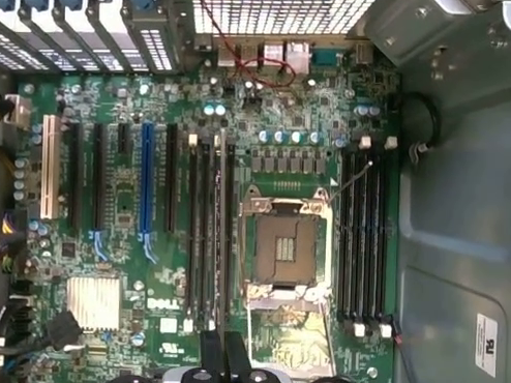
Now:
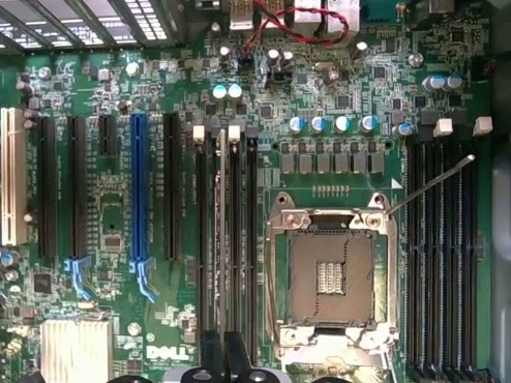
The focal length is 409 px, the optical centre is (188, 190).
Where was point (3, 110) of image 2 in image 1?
[45, 116]
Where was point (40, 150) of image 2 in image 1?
[73, 148]
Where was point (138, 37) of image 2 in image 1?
[150, 67]
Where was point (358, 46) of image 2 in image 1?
[309, 82]
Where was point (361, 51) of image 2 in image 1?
[311, 86]
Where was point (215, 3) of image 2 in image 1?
[208, 47]
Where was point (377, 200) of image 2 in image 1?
[319, 193]
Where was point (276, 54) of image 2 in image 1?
[251, 85]
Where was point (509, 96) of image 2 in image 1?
[409, 123]
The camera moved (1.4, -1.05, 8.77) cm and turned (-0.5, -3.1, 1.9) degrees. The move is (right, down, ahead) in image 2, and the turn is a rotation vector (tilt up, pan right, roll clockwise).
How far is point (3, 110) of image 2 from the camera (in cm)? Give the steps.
Match in image 1: (45, 116)
Lens distortion: small
With the camera's turn undone = (45, 116) rotated by (0.5, 3.1, -1.9) degrees = (67, 118)
Parallax in x = 67 - 3 = 64 px
Pixels from centre = 67 - 188 = -121 px
Depth = (focal length · move right - pixels from centre · move ahead) / parallax = (409 · 1.4 - (-121) · 8.77) / 64 = (572.6 - (-1061.17)) / 64 = 1633.77 / 64 = 25.5 cm
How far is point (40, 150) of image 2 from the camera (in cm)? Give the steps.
Match in image 1: (73, 148)
Lens distortion: small
With the camera's turn undone = (73, 148) rotated by (0.5, 3.1, -1.9) degrees = (95, 148)
Parallax in x = 95 - 40 = 55 px
Pixels from centre = 95 - 188 = -93 px
Depth = (focal length · move right - pixels from centre · move ahead) / parallax = (409 · 1.4 - (-93) · 8.77) / 55 = (572.6 - (-815.61)) / 55 = 1388.21 / 55 = 25.2 cm
